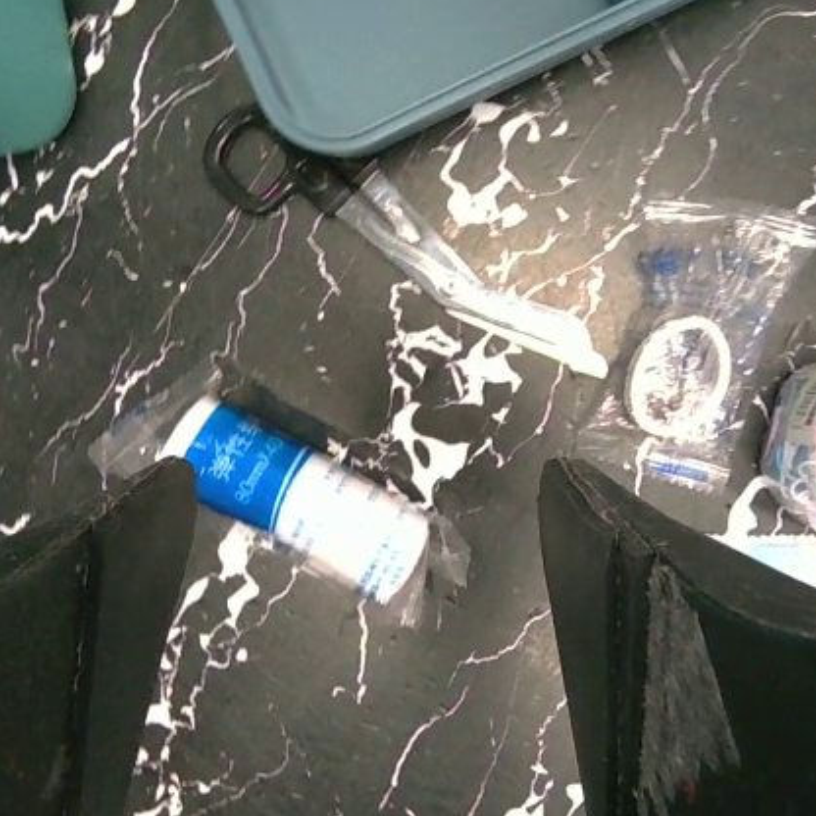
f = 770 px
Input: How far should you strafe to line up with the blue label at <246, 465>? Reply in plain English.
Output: Relative to the jaws, the side-to-side position of the blue label at <246, 465> is 3.9 cm left.
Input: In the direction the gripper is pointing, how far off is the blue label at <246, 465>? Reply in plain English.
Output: Depth-wise, along the approach, the blue label at <246, 465> lies in front of the fingers by 4.5 cm.
